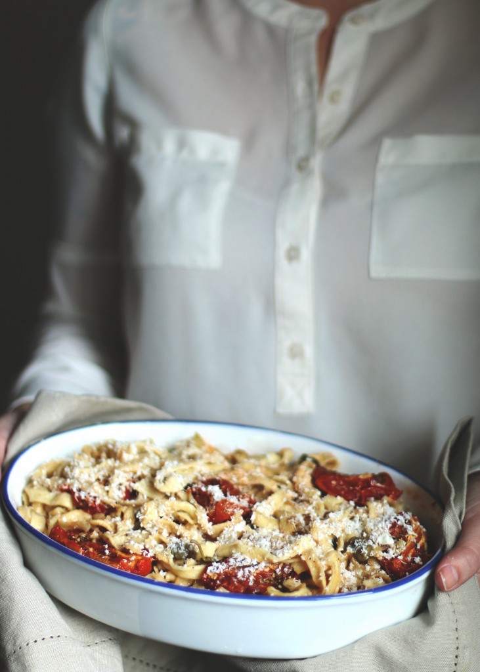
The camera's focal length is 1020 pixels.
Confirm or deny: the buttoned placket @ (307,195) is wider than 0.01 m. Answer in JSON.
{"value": true}

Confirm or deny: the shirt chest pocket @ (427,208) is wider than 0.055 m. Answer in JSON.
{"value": true}

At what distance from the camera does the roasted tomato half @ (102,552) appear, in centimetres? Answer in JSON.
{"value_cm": 63.2}

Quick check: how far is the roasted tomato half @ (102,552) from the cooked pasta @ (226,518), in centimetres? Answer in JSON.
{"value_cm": 8.5}

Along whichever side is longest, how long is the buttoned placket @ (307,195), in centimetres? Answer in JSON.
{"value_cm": 34.2}

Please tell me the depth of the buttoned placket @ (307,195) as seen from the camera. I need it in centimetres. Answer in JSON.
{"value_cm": 87.5}

